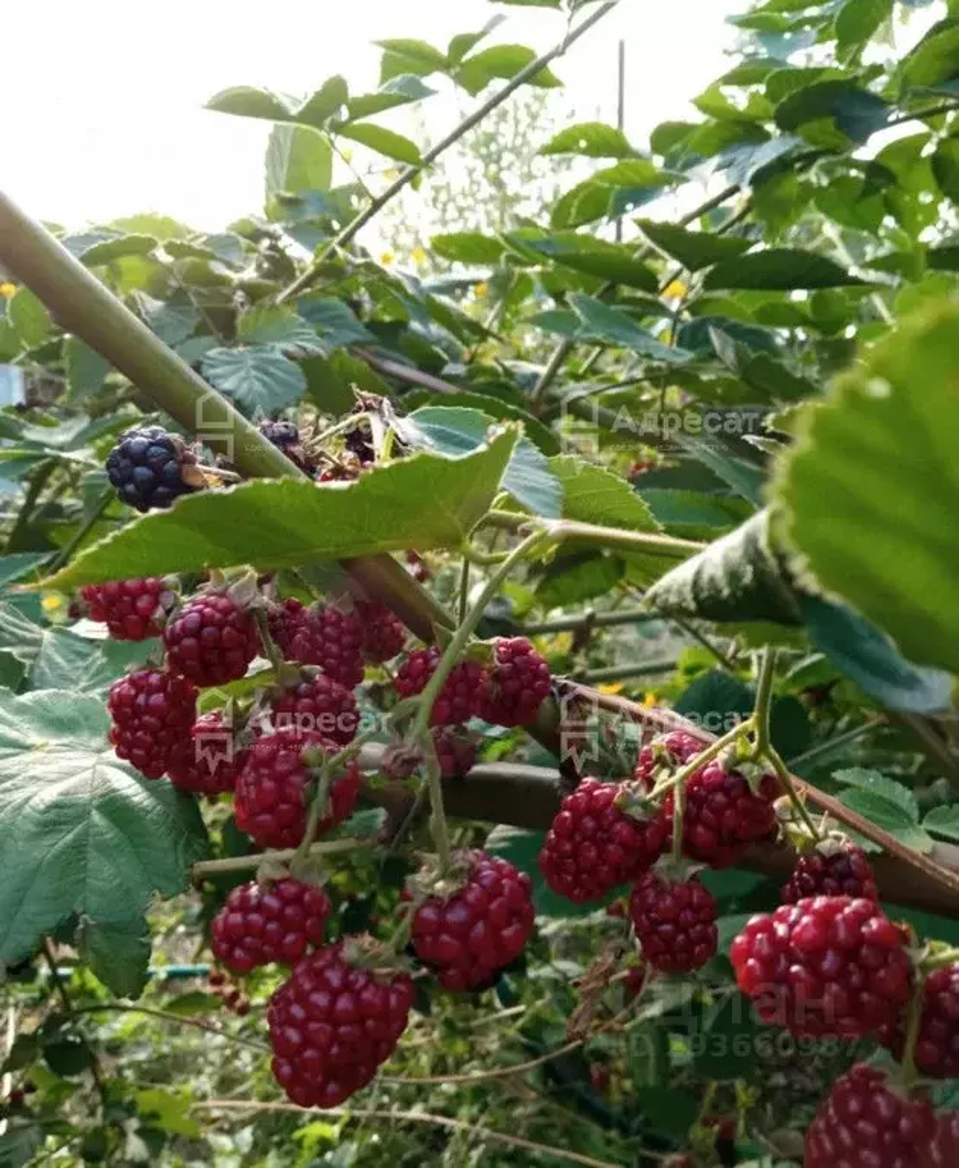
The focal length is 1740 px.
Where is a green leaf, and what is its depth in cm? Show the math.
Location: (305, 521)
Opposite edges: (54, 576), (501, 480)
Size in the image = sqrt((501 - 54)**2 + (576 - 480)**2) = 457 px
Actual size ~ 7.1 cm
Depth = focal length * actual size / size in the image = 1740 * 7.1 / 457 = 27.0 cm
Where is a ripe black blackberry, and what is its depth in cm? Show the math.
Location: (149, 468)
Opposite edges: (108, 477), (195, 457)
Size in the image = sqrt((195 - 108)**2 + (477 - 457)**2) = 89 px
Actual size ~ 1.7 cm
Depth = focal length * actual size / size in the image = 1740 * 1.7 / 89 = 33.2 cm
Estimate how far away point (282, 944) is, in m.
0.32
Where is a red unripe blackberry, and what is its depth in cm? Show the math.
Location: (825, 967)
Opposite edges: (731, 955), (911, 978)
Size in the image = sqrt((911 - 731)**2 + (978 - 955)**2) = 181 px
Actual size ~ 2.9 cm
Depth = focal length * actual size / size in the image = 1740 * 2.9 / 181 = 27.9 cm
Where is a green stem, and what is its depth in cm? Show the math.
Location: (764, 701)
Opposite edges: (760, 757), (767, 644)
Size in the image = sqrt((767 - 760)**2 + (757 - 644)**2) = 113 px
Actual size ~ 1.9 cm
Depth = focal length * actual size / size in the image = 1740 * 1.9 / 113 = 29.3 cm
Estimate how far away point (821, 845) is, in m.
0.31
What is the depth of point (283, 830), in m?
0.32
